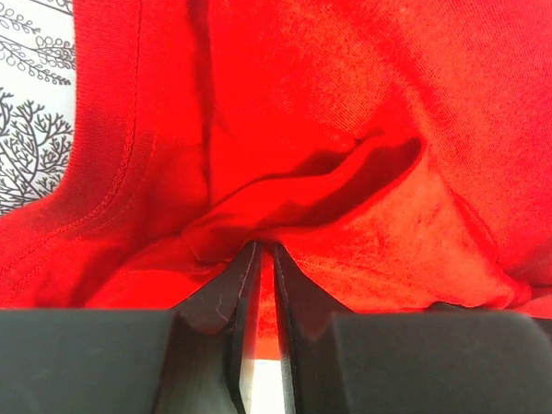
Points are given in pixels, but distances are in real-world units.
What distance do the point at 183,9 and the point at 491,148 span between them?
123 millimetres

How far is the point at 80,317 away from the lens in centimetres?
3.3

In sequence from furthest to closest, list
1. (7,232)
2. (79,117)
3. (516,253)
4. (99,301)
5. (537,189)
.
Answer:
(516,253), (537,189), (99,301), (7,232), (79,117)

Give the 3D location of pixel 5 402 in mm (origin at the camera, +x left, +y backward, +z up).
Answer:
(22, -28, -16)

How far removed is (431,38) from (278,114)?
0.049 metres

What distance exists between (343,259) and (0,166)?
121 millimetres

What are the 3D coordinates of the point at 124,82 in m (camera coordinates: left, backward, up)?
(0.038, -0.088, 0.031)

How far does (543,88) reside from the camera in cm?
12.8

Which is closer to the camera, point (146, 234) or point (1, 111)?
point (1, 111)

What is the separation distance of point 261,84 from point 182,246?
6.4cm

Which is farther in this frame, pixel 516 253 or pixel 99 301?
pixel 516 253

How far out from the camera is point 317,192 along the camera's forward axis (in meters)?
0.126

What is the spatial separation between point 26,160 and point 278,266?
0.266 ft

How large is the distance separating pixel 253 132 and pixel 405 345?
0.275 ft

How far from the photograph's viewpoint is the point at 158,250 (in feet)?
0.420

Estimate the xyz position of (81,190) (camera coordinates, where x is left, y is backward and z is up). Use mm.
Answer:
(56, -102, 5)

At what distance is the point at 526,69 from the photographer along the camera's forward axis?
121 mm

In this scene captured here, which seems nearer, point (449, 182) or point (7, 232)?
point (7, 232)

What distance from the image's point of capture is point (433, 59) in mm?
108

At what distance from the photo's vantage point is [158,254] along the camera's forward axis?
128 mm

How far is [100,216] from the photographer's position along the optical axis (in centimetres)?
11.2

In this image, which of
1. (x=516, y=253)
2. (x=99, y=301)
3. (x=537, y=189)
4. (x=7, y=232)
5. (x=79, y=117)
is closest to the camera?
(x=79, y=117)

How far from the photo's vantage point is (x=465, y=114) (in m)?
0.127
